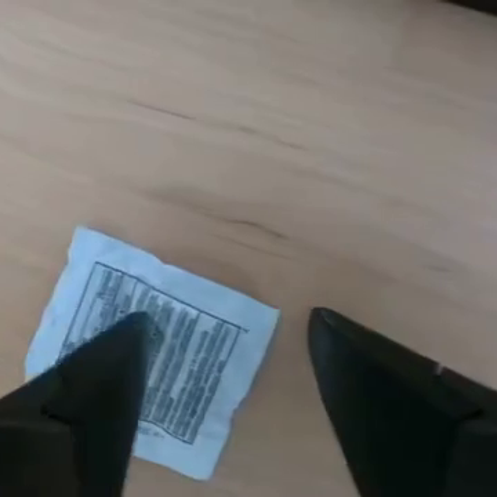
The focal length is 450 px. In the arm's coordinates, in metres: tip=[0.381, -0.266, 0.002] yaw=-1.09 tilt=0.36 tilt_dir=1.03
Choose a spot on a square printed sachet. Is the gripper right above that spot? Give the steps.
Square printed sachet: at (153, 338)
Spot straight below the gripper: (228, 327)
Error right in the image ~ -0.017 m
Error up in the image ~ -0.002 m
Image right, in the arm's axes = (cos(yaw), sin(yaw)) = (cos(-1.09), sin(-1.09)) = (0.462, -0.887)
Image up, in the arm's axes = (-sin(yaw), cos(yaw)) = (0.887, 0.462)
Move = error right * image right + error up * image up = -0.017 * (0.462, -0.887) + (-0.002) * (0.887, 0.462) = (-0.010, 0.014) m
New position = tip + move = (0.381, -0.266) + (-0.010, 0.014) = (0.371, -0.252) m
Length of the move = sqrt((-0.010)**2 + 0.014**2) = 0.017 m
Lined up (within 0.02 m)? 0.017 < 0.02, so yes
